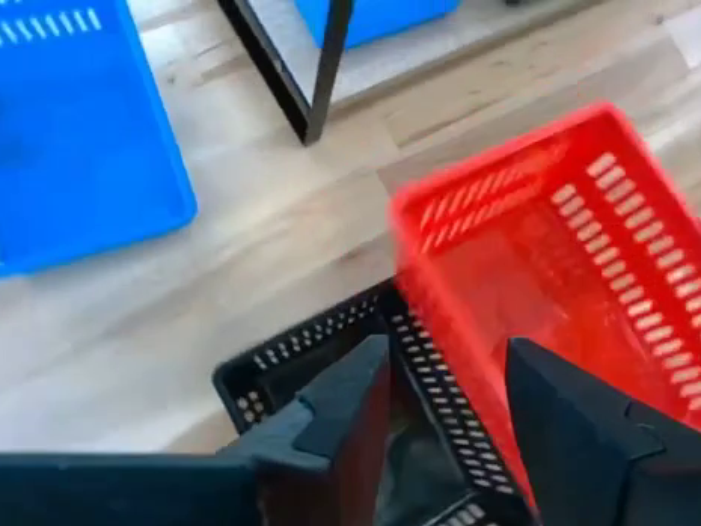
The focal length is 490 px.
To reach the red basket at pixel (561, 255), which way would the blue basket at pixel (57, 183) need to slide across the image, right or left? right
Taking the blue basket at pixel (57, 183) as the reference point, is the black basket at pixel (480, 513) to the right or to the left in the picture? right
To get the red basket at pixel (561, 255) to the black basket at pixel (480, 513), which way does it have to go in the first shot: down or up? down
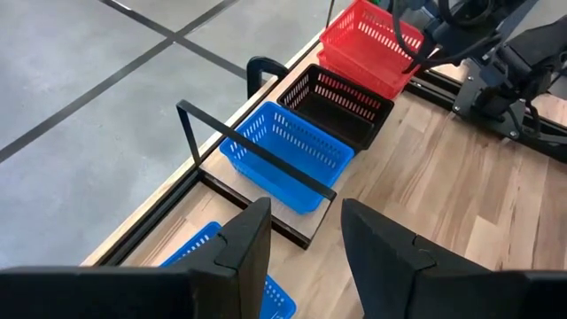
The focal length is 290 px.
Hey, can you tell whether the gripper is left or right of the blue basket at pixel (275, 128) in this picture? right
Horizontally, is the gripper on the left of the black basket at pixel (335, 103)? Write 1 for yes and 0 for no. 1
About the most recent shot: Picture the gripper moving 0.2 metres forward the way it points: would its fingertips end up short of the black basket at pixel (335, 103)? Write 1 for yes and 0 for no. 1
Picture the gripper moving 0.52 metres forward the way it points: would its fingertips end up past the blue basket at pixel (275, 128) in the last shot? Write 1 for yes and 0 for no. 1
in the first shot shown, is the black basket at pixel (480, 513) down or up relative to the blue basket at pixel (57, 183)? down
